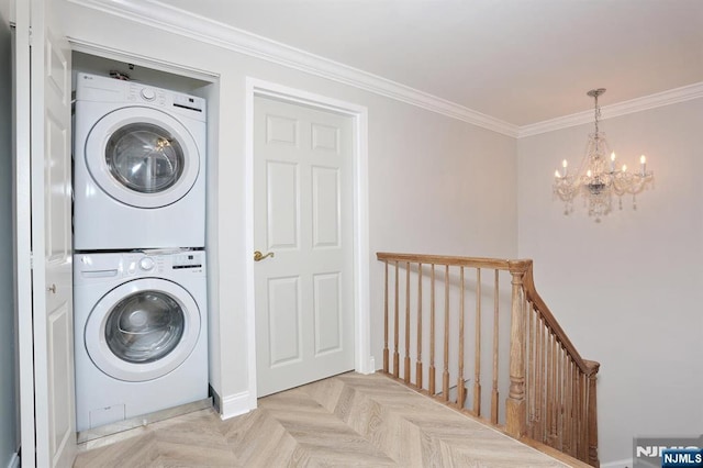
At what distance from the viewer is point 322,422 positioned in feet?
6.75

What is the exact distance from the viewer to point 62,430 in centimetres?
145

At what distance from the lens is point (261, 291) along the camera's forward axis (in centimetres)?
239

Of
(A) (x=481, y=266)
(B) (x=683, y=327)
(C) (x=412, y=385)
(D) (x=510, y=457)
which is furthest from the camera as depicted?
(B) (x=683, y=327)

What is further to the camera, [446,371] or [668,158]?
[668,158]

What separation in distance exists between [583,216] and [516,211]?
680 mm

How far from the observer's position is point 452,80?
2855 millimetres

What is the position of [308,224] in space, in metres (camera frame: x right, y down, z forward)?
(-0.31, -0.07, 2.60)

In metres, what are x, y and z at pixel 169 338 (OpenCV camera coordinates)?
(-1.04, 0.60, 2.11)

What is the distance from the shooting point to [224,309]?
2121 millimetres

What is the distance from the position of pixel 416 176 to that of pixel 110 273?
228 centimetres

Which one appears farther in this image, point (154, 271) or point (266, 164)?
point (266, 164)

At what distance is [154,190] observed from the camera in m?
2.08

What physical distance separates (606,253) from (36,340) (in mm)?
4221

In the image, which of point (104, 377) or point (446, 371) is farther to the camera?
point (446, 371)

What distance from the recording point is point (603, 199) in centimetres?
359

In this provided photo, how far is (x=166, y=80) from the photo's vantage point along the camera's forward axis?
2.37 meters

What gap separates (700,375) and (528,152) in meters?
2.51

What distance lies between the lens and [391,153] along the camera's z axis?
115 inches

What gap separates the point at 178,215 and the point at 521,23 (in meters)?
2.22

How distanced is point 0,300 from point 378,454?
1749mm

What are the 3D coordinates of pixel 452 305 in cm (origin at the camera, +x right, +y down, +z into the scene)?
(92, 66, 339)

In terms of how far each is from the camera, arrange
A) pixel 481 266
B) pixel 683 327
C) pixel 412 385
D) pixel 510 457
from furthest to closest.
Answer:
pixel 683 327 → pixel 412 385 → pixel 481 266 → pixel 510 457
